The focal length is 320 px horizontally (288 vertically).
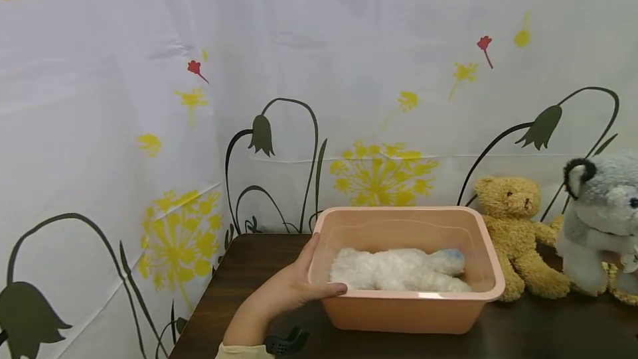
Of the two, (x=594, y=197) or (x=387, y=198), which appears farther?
(x=387, y=198)

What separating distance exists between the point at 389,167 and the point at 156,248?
51.0 centimetres

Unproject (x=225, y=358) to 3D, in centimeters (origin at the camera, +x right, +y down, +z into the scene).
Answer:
(-12.4, 26.7, 44.5)

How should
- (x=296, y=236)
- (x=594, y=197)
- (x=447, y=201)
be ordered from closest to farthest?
1. (x=594, y=197)
2. (x=447, y=201)
3. (x=296, y=236)

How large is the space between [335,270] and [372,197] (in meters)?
0.235

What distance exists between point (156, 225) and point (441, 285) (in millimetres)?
569

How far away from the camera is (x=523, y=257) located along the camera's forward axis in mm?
654

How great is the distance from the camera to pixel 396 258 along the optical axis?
63.5cm

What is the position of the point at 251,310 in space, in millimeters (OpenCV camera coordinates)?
(-95, 206, 468)

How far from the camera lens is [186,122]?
0.640m

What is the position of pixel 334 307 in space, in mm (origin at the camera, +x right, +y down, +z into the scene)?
(27, 247, 558)

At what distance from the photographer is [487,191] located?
2.286 ft

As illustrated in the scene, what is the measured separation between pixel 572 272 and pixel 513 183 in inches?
11.09

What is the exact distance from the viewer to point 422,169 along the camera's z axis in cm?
74.4

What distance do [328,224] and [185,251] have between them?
31.2 centimetres

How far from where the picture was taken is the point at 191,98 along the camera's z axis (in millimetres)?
631

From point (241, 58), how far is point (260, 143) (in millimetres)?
203

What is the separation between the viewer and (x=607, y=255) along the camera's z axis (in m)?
0.398

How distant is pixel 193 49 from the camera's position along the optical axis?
1.998 ft

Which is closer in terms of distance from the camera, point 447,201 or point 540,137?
point 540,137

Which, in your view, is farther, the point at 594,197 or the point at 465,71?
the point at 465,71

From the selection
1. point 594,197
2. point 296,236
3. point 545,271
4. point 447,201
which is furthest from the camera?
point 296,236

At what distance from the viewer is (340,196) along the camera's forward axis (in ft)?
2.656
